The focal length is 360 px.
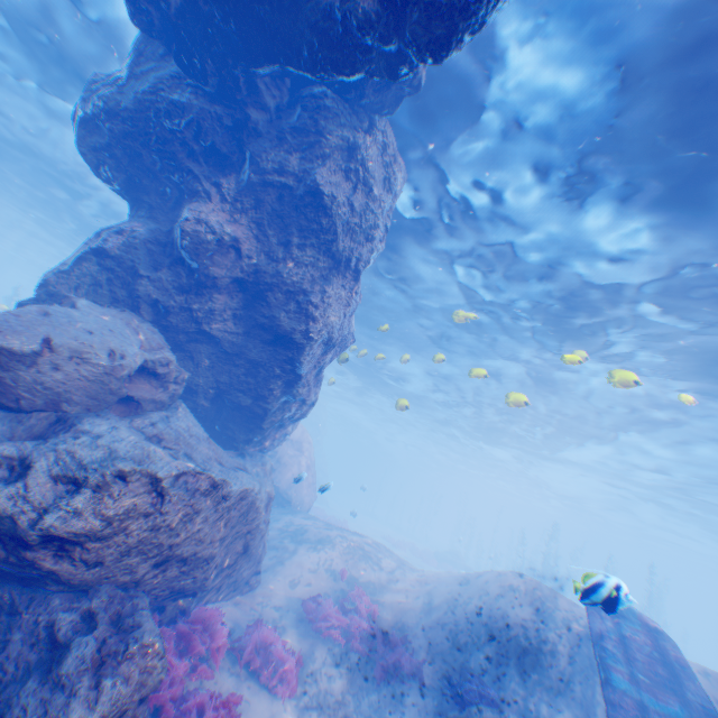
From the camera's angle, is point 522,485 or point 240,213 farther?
point 522,485

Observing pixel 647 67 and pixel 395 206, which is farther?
pixel 395 206

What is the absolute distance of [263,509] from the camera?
854 cm

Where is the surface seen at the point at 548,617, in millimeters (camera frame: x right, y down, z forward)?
(5373, 7349, 10203)

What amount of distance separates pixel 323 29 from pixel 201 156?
13.5 feet

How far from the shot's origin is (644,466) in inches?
1014

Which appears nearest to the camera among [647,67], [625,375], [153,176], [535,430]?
[647,67]

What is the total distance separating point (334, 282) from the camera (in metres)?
9.44

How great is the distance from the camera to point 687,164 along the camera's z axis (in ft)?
25.2

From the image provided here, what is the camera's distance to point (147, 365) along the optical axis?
759cm

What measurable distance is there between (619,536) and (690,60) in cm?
7944

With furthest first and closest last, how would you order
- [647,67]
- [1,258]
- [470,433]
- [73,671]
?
[1,258] → [470,433] → [647,67] → [73,671]

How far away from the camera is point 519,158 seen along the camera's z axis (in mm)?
8977

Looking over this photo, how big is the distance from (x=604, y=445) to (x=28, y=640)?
29.8 meters

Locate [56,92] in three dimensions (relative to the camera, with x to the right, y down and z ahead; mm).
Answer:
(-11409, -10054, 13547)

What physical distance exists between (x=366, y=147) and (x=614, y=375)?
823cm

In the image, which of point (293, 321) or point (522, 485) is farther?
point (522, 485)

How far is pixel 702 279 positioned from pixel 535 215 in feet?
16.3

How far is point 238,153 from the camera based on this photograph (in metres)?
8.02

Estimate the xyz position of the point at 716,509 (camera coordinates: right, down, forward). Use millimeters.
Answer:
(28351, 11972, 28484)

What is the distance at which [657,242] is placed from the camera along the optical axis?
31.5 feet

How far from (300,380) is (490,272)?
8.31 metres

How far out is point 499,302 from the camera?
14.7 metres
